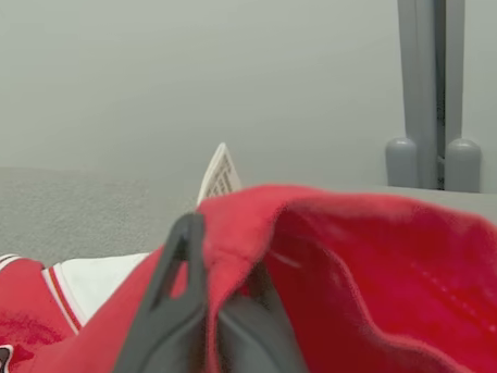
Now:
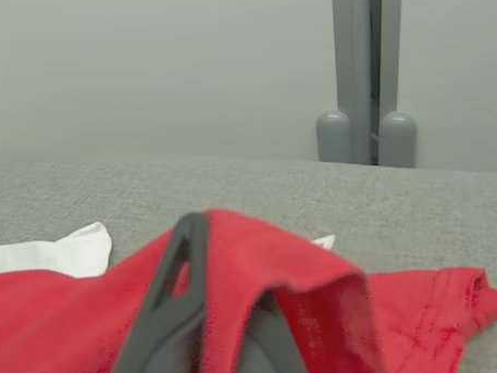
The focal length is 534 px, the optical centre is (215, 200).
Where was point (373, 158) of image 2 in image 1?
[440, 179]
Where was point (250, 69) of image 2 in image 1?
[324, 100]
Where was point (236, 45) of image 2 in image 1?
[311, 79]
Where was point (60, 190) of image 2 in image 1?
[173, 210]
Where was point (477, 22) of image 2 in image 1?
out of view
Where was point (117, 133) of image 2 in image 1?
[201, 157]
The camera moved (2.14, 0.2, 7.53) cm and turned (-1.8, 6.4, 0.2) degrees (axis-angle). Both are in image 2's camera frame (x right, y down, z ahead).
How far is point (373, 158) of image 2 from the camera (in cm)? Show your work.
Match in image 1: (440, 179)
Lens distortion: small
Corrected for the turn = (440, 179) rotated by (1.8, -6.4, -0.2) degrees = (373, 163)
Shift in y = 163 − 158 = 5 px, too small to triangulate
Estimated depth ≈ 63.1 cm
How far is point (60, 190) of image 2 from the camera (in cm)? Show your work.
Match in image 1: (173, 210)
Lens distortion: small
Corrected for the turn = (173, 210) rotated by (1.8, -6.4, -0.2) degrees = (112, 193)
Shift in x = 112 − 60 = 52 px
Pixels from centre = 112 − 215 = -103 px
Depth = (focal length × move right − pixels from centre × move ahead) / shift = (534 × 2.14 − (-103) × 7.53) / 52 = (1142.76 − (-775.59)) / 52 = 1918.35 / 52 = 36.9 cm
